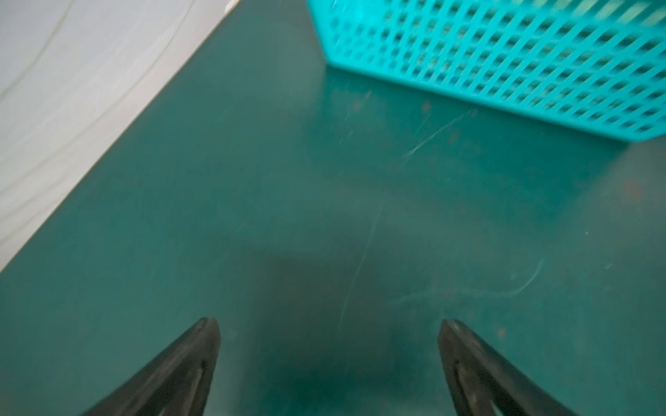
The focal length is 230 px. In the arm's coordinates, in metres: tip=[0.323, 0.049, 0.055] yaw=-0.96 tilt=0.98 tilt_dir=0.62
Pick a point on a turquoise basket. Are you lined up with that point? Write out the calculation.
Turquoise basket: at (565, 62)
Where the gripper would land, going straight down: (332, 337)
Offset right in the picture: about 0.145 m
Offset up in the picture: about 0.138 m
Picture right, in the arm's axes = (cos(yaw), sin(yaw)) = (cos(-0.96), sin(-0.96)) = (0.574, -0.819)
Picture up, in the arm's axes = (-sin(yaw), cos(yaw)) = (0.819, 0.574)
Move = offset right * picture right + offset up * picture up = 0.145 * (0.574, -0.819) + 0.138 * (0.819, 0.574) = (0.196, -0.040) m
Target = tip + move = (0.323, 0.049) + (0.196, -0.040) = (0.519, 0.009) m
Length of the move = sqrt(0.196^2 + (-0.040)^2) = 0.200 m
Lined up (within 0.02 m)? 0.200 >= 0.02, so no
